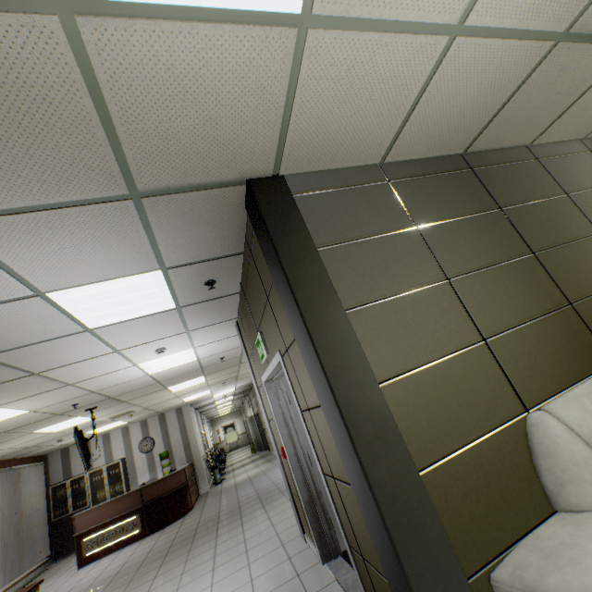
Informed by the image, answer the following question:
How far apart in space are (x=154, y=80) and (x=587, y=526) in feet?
9.97

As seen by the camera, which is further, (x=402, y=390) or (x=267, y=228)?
(x=267, y=228)

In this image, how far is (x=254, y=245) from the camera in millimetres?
2621

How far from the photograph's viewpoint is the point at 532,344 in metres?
2.18

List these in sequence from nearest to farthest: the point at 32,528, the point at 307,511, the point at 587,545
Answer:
the point at 587,545, the point at 307,511, the point at 32,528

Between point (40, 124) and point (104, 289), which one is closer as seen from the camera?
point (40, 124)

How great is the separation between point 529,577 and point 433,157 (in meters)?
3.04

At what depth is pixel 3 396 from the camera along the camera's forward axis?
431 centimetres

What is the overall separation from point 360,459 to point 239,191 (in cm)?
200

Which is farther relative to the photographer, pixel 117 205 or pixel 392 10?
pixel 117 205

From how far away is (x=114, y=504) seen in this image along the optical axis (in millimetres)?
7918

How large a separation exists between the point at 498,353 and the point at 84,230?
305 centimetres

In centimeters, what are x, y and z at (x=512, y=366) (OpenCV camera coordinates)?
(151, 49, 206)

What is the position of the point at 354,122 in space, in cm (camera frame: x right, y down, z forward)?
(42, -123, 210)

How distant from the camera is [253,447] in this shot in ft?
59.1

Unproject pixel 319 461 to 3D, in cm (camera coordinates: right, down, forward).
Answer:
(19, 134, 241)

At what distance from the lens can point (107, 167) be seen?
1741 millimetres

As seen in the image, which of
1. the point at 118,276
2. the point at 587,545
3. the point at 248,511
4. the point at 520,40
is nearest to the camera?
the point at 587,545

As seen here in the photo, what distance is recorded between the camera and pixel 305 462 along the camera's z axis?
3.67 meters

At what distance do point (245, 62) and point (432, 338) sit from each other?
1.96 m

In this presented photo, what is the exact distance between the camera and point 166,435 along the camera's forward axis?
1171 cm

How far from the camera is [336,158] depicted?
7.76 feet

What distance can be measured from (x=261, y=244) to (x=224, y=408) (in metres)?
21.4
